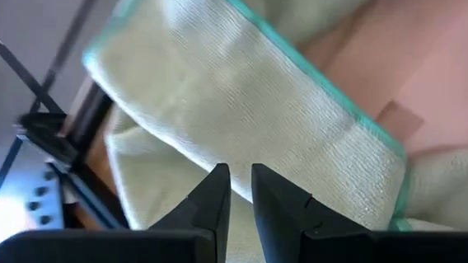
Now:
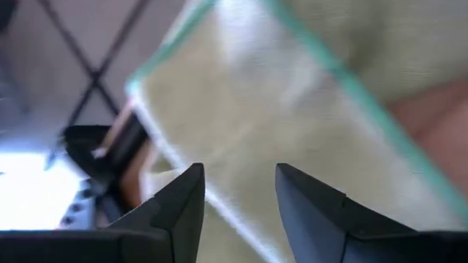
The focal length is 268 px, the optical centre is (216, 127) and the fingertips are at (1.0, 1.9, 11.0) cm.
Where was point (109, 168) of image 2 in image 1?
[73, 146]
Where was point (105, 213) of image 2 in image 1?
[74, 187]
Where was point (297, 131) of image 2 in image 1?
[233, 72]
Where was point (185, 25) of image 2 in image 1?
out of view
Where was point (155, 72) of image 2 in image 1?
[110, 43]
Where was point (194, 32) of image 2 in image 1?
[140, 4]
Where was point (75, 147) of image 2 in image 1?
[34, 131]
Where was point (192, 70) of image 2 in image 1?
[143, 38]
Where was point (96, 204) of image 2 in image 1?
[61, 183]
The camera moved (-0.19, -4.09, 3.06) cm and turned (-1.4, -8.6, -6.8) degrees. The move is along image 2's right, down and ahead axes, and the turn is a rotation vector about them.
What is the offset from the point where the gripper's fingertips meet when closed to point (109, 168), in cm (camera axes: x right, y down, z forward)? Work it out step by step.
In image 1: (73, 146)
Lens distortion: small
With the camera's turn undone = (73, 146) rotated by (1.4, 8.6, 6.8) degrees = (120, 125)
Parallax in y = 125 − 168 = -43 px
Pixels from centre = 125 − 127 = -2 px
Depth = (focal length × move down − pixels from centre × move ahead) / parallax = (268 × (-4.09) − (-2) × 3.06) / (-43) = (-1096.12 − (-6.12)) / (-43) = -1090 / (-43) = 25.3 cm
Right of the camera = (x − centre x) × depth / focal length = (109 − 216) × 25.3 / 268 = -10.1 cm
Down from the camera = (y − centre y) × depth / focal length = (168 − 127) × 25.3 / 268 = 3.9 cm
Offset = (right, down, depth) − fingertips = (-10.1, 3.9, 25.3) − (1.0, 1.9, 11.0) = (-11.1, 2.0, 14.3) cm
Would closing now pinch that exact spot? no
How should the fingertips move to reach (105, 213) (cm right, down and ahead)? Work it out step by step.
In image 1: (74, 187)
Lens distortion: small
With the camera's turn undone = (74, 187) rotated by (1.4, 8.6, 6.8) degrees = (117, 163)
Parallax in y = 163 − 213 = -50 px
Pixels from centre = 163 − 127 = 36 px
Depth = (focal length × move down − pixels from centre × move ahead) / parallax = (268 × (-4.09) − 36 × 3.06) / (-50) = (-1096.12 − 110.16) / (-50) = -1206.28 / (-50) = 24.1 cm
Right of the camera = (x − centre x) × depth / focal length = (105 − 216) × 24.1 / 268 = -10.0 cm
Down from the camera = (y − centre y) × depth / focal length = (213 − 127) × 24.1 / 268 = 7.7 cm
Offset = (right, down, depth) − fingertips = (-10.0, 7.7, 24.1) − (1.0, 1.9, 11.0) = (-11.0, 5.8, 13.1) cm
Would closing now pinch that exact spot? no
